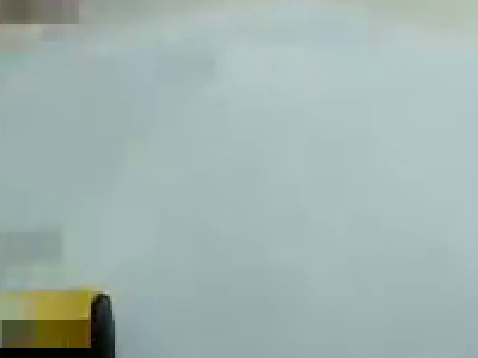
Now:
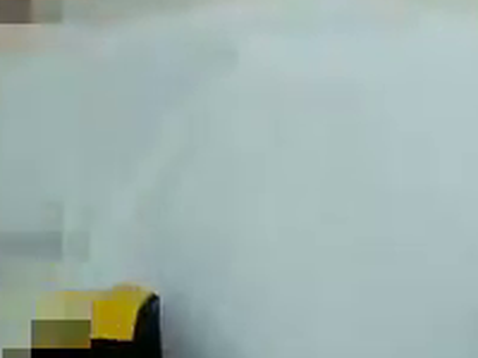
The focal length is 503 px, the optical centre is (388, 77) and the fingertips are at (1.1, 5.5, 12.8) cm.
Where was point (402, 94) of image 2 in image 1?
[383, 107]
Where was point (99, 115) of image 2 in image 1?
[85, 121]
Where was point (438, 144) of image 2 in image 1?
[416, 157]
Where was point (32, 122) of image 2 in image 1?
[20, 127]
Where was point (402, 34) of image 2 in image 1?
[384, 49]
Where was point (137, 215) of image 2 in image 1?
[118, 221]
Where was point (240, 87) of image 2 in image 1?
[224, 96]
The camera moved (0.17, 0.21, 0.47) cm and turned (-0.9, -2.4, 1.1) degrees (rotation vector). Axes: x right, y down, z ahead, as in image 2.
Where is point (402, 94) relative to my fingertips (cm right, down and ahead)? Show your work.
Same point in image 1: (383, 107)
Lens distortion: small
Without the rotation = (383, 107) rotated by (0.9, 2.4, -1.1) degrees = (405, 99)
Disparity in y = 99 − 94 = 5 px, too small to triangulate
Depth ≈ 23.2 cm
Right of the camera = (x − centre x) × depth / focal length = (402 − 388) × 23.2 / 503 = 0.6 cm
Down from the camera = (y − centre y) × depth / focal length = (94 − 77) × 23.2 / 503 = 0.8 cm
From the fingertips = (right, down, depth) − fingertips = (0.6, 0.8, 23.2) − (1.1, 5.5, 12.8) = (-0.5, -4.7, 10.4) cm
Between the fingers? no
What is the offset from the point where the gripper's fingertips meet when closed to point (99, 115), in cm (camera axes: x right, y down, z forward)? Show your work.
Same point in image 1: (85, 121)
Lens distortion: too large to triangulate
Depth ≈ 20.9 cm
Right of the camera ≈ -13.6 cm
Down from the camera ≈ 1.8 cm
From the fingertips = (right, down, depth) − fingertips = (-13.6, 1.8, 20.9) − (1.1, 5.5, 12.8) = (-14.7, -3.7, 8.1) cm
Between the fingers? no
